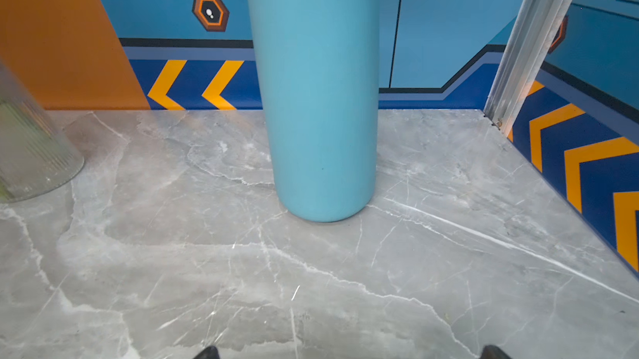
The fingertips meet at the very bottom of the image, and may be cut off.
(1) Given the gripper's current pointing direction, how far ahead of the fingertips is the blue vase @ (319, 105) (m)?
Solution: Still 0.127 m.
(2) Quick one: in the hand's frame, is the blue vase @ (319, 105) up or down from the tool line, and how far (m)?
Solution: Move the gripper 0.067 m up.
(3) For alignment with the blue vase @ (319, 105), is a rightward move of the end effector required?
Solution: no
